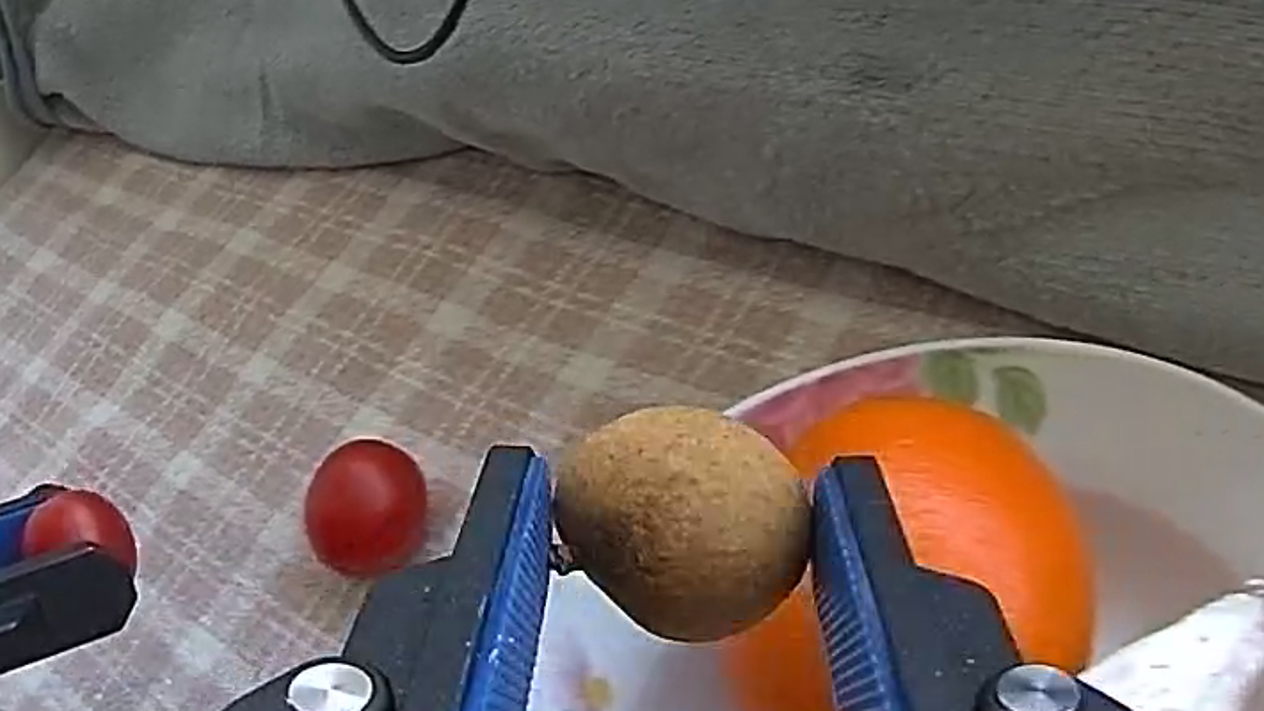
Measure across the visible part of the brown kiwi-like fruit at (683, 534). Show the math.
Real size ≈ 2.7 cm
Opposite edges: (683, 407), (683, 642)
Apparent size = 642 - 407 = 235 px
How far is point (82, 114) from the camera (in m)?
0.429
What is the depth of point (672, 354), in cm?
28.2
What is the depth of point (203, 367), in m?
0.323
